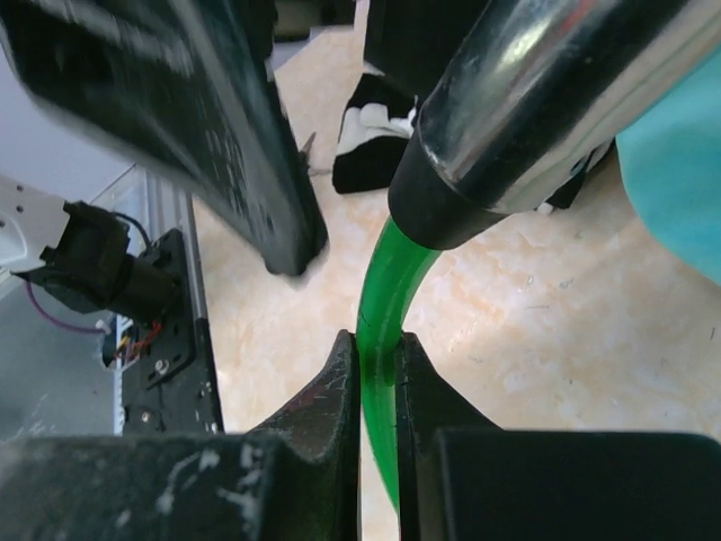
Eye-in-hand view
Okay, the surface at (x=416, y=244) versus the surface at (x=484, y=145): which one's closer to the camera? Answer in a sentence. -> Of the surface at (x=416, y=244) and the surface at (x=484, y=145), nearest the camera position is the surface at (x=484, y=145).
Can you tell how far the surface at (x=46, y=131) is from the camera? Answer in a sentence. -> In this image, the depth of the surface at (x=46, y=131) is roughly 70.7 cm.
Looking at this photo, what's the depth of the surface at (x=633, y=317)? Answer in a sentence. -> Looking through the camera, the surface at (x=633, y=317) is about 29.1 cm away.
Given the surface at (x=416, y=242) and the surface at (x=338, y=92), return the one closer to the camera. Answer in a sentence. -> Of the surface at (x=416, y=242) and the surface at (x=338, y=92), the shallower in depth is the surface at (x=416, y=242).
